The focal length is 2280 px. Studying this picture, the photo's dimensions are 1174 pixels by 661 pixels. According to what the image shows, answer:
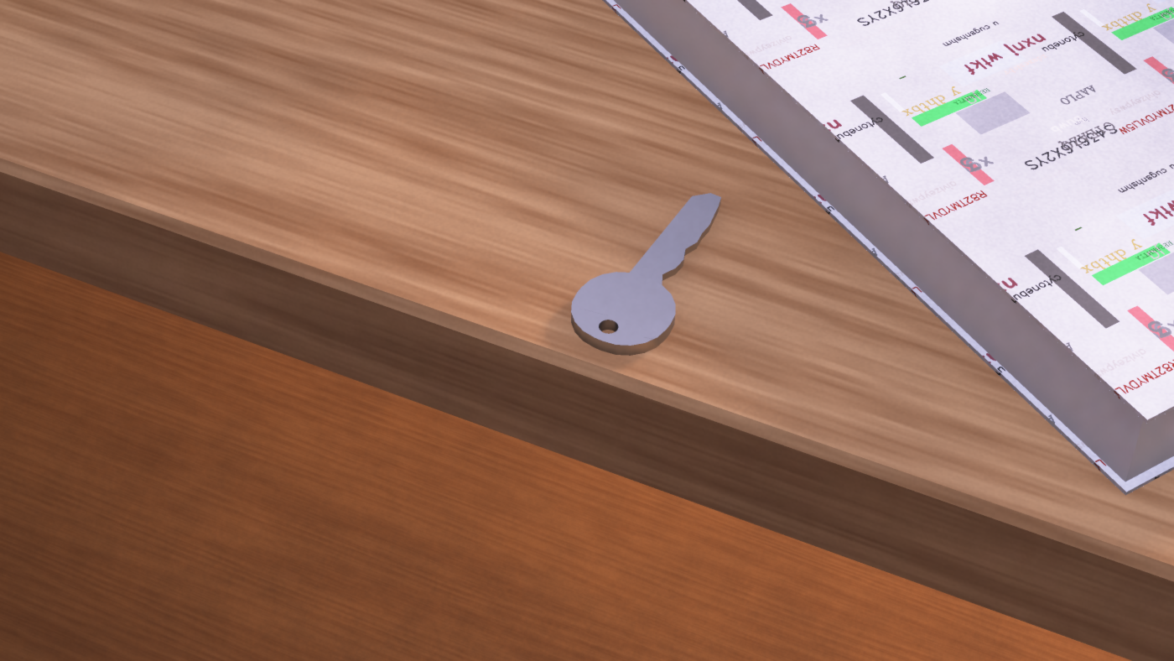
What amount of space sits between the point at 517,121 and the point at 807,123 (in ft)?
0.22

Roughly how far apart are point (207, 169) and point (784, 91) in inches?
4.97

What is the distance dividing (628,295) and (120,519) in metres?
1.01

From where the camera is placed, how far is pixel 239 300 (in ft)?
1.61

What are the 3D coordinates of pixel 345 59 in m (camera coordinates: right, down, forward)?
(-0.056, -0.062, 0.525)

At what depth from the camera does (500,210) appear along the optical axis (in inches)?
19.29

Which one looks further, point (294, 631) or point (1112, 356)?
point (294, 631)

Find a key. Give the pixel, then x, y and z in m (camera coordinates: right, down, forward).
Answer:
(641, 288), at (0.011, -0.009, 0.470)

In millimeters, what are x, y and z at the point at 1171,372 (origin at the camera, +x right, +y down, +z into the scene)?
(110, 8, 430)

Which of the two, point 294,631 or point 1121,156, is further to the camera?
point 294,631

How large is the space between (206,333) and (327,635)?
272mm

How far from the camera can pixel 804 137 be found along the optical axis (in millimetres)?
491

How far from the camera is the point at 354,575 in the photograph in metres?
1.39

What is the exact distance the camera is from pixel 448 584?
4.563ft

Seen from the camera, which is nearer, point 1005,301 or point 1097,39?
point 1005,301

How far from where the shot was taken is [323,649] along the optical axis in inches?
53.30

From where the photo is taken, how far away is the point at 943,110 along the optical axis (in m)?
0.48

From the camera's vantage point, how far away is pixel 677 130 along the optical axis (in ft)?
1.67
